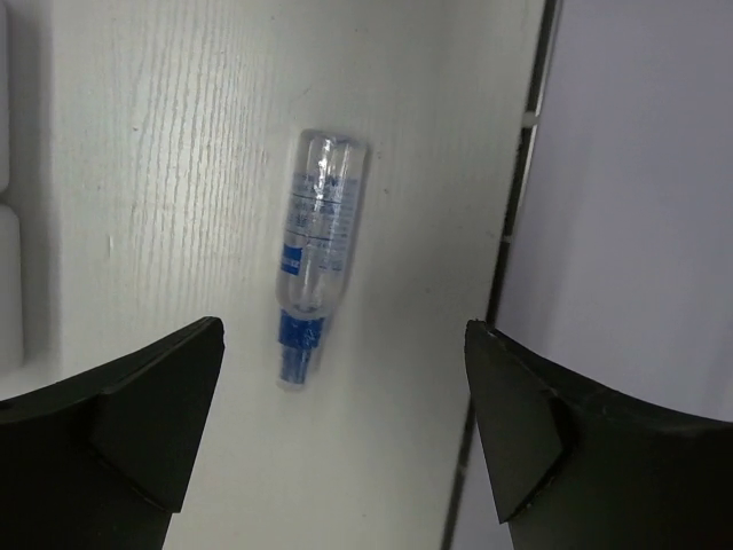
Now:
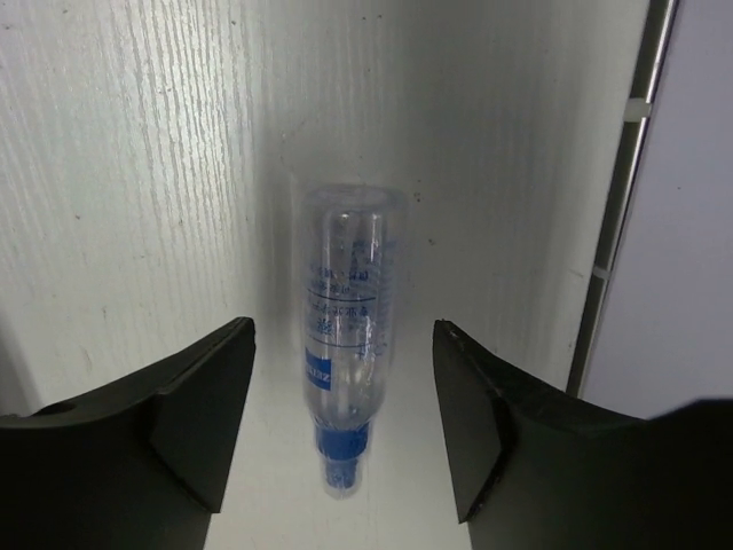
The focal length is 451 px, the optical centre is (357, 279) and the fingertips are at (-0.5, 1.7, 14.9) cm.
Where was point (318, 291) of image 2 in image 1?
[301, 193]
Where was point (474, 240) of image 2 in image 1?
[417, 194]
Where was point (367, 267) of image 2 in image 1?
[338, 179]
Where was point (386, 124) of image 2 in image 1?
[363, 98]
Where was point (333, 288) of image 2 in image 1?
[312, 190]
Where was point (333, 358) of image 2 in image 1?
[304, 248]
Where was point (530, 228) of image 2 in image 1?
[457, 193]
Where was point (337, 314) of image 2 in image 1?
[312, 211]
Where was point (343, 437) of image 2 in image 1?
[299, 324]
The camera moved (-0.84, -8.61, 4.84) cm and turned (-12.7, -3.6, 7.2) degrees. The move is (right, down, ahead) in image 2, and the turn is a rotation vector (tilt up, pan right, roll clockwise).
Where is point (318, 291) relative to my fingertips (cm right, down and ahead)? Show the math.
Same point in image 1: (301, 193)
Lens distortion: small
Without the rotation = (301, 193) rotated by (12.7, 3.6, -7.2) degrees = (309, 91)
Disparity in y = 91 - 291 = -200 px
Pixels from centre = 91 - 279 = -188 px
Depth = (focal length · move down - pixels from centre · move ahead) / disparity = (451 · (-8.61) - (-188) · 4.84) / (-200) = (-3883.11 - (-909.92)) / (-200) = -2973.19 / (-200) = 14.9 cm
Right of the camera = (x - centre x) · depth / focal length = (318 - 357) · 14.9 / 451 = -1.3 cm
Down from the camera = (y - centre y) · depth / focal length = (291 - 279) · 14.9 / 451 = 0.4 cm
From the fingertips = (right, down, depth) - fingertips = (-1.3, 0.4, 14.9) - (-0.5, 1.7, 14.9) = (-0.8, -1.3, 0.0) cm
Between the fingers? maybe
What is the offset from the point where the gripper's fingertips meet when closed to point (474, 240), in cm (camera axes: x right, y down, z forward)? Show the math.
Same point in image 1: (417, 194)
Lens distortion: small
Without the rotation = (417, 194) rotated by (12.7, 3.6, -7.2) degrees = (433, 73)
Disparity in y = 73 - 240 = -167 px
Pixels from centre = 73 - 279 = -206 px
Depth = (focal length · move down - pixels from centre · move ahead) / disparity = (451 · (-8.61) - (-206) · 4.84) / (-167) = (-3883.11 - (-997.04)) / (-167) = -2886.07 / (-167) = 17.3 cm
Right of the camera = (x - centre x) · depth / focal length = (474 - 357) · 17.3 / 451 = 4.5 cm
Down from the camera = (y - centre y) · depth / focal length = (240 - 279) · 17.3 / 451 = -1.5 cm
From the fingertips = (right, down, depth) - fingertips = (4.5, -1.5, 17.3) - (-0.5, 1.7, 14.9) = (5.0, -3.2, 2.4) cm
Between the fingers? no
